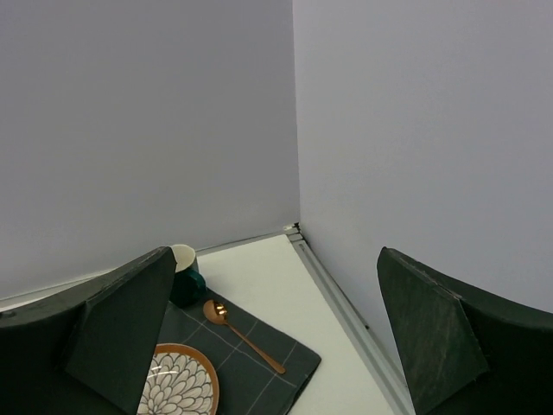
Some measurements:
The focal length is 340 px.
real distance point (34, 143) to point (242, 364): 548mm
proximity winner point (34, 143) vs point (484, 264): point (484, 264)
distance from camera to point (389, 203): 499mm
